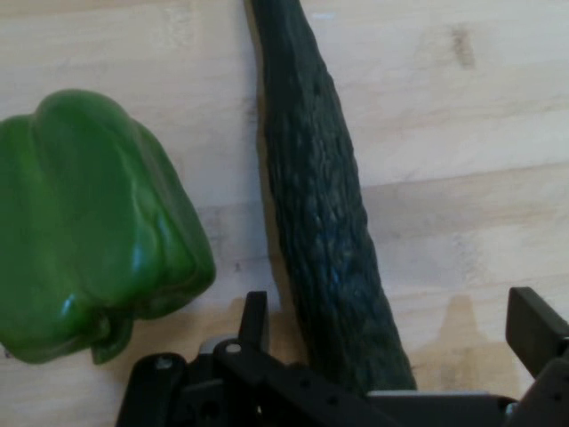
Estimate the distance from the camera to the green bell pepper seen at [90, 240]. A rough figure will do.
Answer:
159 mm.
Could you check if the point at [38, 78] is closer to the camera than 400 mm?
Answer:
Yep.
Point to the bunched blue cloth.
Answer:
This photo doesn't show any bunched blue cloth.
What depth would a depth sensor at the camera report for the point at [66, 320]? A rough figure will do.
Answer:
157 mm.
